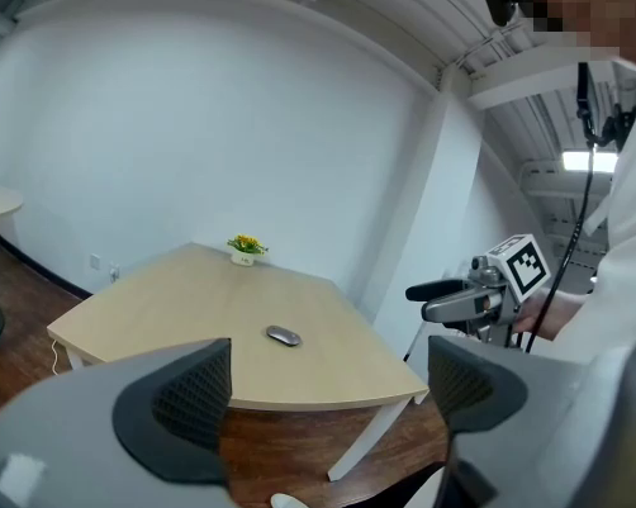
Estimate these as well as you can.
the spot at 408,194 or the spot at 246,119 nearer to camera -> the spot at 246,119
I need to know which of the spot at 210,408 and the spot at 257,379 is farther from the camera. -> the spot at 257,379
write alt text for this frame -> Wide-angle gripper view of a room with a table against a white wall and a person holding another gripper at right.
Tell me by how much the mouse located at 284,336 is farther from the camera than the spot at 289,378. (Unit: cm) A rough figure will do. -> 13 centimetres
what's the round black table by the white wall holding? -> table isn't round or black, it's angular light wood
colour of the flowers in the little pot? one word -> Yellow
